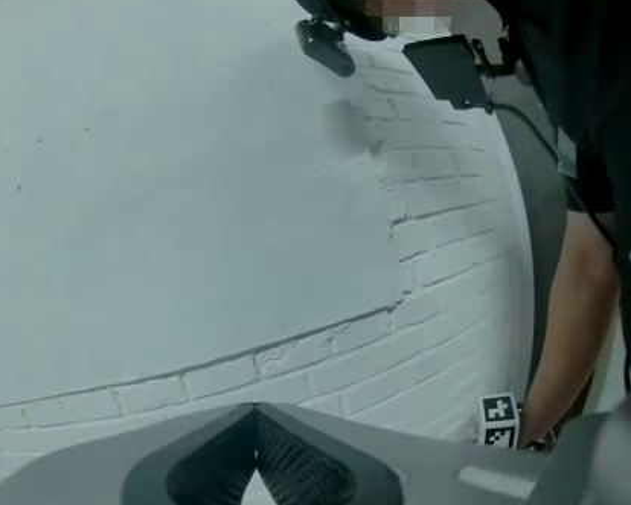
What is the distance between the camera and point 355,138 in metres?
0.381

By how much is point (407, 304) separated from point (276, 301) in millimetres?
235

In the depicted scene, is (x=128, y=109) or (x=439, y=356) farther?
(x=439, y=356)

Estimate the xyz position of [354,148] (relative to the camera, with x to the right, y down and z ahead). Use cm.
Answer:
(6.6, -16.9, 37.8)

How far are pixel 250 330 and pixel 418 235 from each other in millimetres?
328

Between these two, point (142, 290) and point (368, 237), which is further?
point (368, 237)

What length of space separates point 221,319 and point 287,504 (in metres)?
0.263

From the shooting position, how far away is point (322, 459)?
0.175 ft

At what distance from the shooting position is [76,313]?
0.714 feet

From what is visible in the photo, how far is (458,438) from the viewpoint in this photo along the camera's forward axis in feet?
1.458

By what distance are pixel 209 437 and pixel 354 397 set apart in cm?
37.3

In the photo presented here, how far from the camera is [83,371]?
211 millimetres

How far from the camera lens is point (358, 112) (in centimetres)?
38.9

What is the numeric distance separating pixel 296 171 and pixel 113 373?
417 mm

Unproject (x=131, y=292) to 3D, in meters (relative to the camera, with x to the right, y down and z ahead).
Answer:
(-0.251, 0.047, 0.251)

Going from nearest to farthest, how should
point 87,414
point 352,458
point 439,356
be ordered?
1. point 352,458
2. point 87,414
3. point 439,356

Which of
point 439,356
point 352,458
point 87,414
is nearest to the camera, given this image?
point 352,458

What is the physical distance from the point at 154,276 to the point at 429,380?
53.4 cm

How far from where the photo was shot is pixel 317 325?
0.339 meters

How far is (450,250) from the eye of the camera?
17.43 inches

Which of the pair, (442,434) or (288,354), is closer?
(288,354)

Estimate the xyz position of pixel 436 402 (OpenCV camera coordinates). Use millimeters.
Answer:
(279, 307, 423)

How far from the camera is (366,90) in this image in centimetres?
40.1
